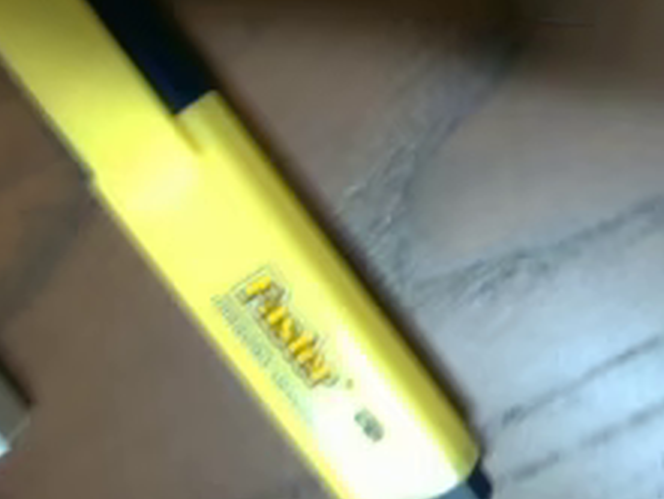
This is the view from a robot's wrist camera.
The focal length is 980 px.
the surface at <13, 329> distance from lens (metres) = 0.18
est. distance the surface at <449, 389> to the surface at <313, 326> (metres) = 0.03
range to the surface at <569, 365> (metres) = 0.17
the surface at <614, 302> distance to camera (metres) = 0.16
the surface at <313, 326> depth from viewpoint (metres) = 0.15
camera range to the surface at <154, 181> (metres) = 0.15
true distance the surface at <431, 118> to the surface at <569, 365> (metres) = 0.05
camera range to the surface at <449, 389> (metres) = 0.17
